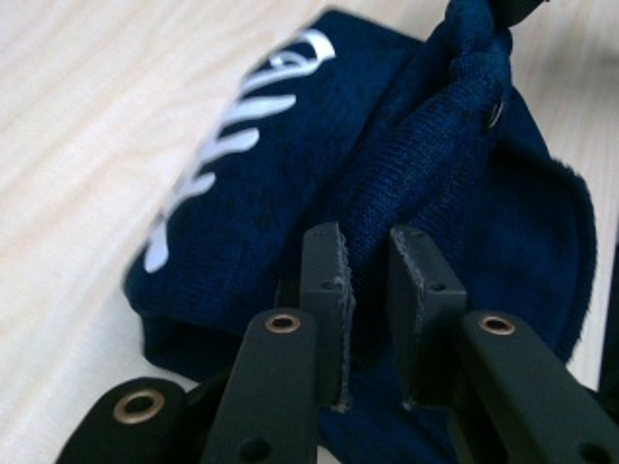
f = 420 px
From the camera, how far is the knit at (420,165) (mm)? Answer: ~114 mm
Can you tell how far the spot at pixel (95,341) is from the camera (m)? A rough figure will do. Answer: ~0.18 m
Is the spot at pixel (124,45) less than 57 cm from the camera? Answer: Yes
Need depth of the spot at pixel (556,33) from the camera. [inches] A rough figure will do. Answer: ~12 in
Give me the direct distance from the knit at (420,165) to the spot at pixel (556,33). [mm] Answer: ~273 mm
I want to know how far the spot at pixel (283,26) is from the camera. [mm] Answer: ~276 mm
